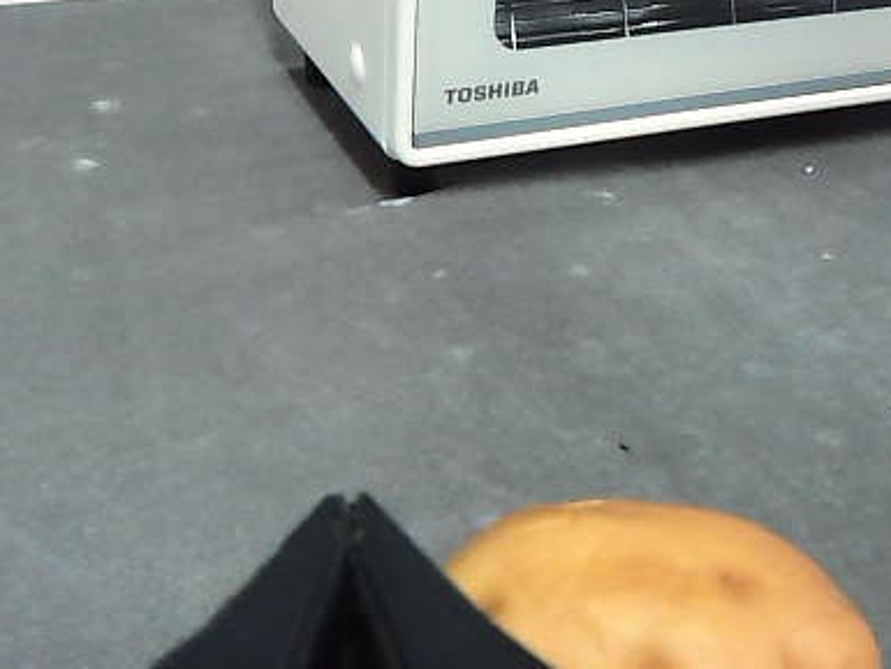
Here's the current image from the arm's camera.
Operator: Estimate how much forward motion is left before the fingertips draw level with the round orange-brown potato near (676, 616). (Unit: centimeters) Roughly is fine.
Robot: approximately 5 cm
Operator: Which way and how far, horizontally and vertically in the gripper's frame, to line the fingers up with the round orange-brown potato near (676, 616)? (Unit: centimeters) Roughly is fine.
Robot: right 6 cm / down 4 cm
